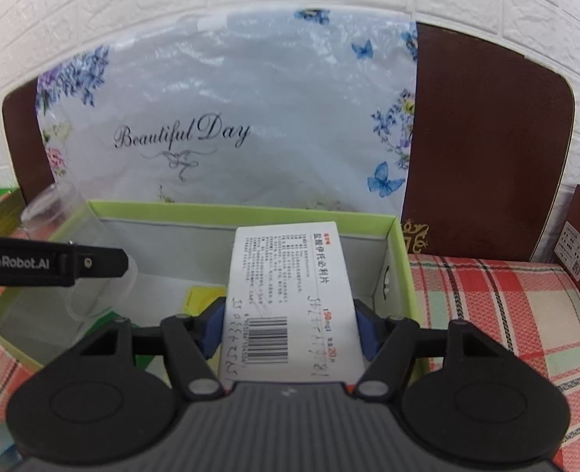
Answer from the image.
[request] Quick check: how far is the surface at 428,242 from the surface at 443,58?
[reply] 197 mm.
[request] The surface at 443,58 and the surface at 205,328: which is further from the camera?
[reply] The surface at 443,58.
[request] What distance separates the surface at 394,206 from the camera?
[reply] 284 mm.
